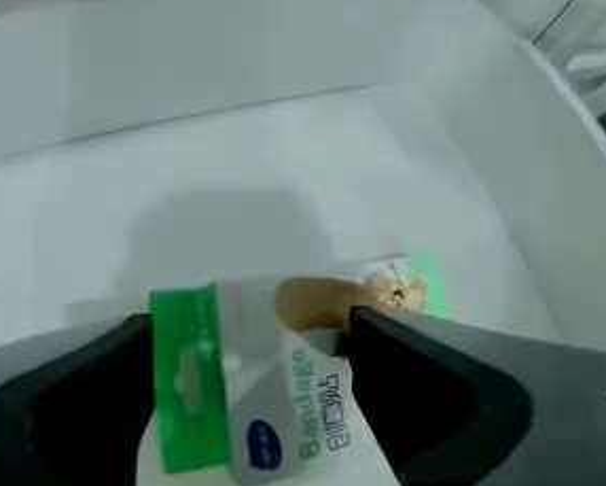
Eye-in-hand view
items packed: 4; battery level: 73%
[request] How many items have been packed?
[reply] 4 items have been packed.
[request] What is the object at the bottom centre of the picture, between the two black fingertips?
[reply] It is a bandage package.
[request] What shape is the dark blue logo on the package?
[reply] The dark blue logo is roughly oval.
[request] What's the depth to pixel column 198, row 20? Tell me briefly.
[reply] 9.9 centimeters.
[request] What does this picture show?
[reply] A gripper with two black fingers is at a green and white bandage package inside a pale, plain-walled container.
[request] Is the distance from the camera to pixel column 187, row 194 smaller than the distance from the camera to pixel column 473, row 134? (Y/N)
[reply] Y
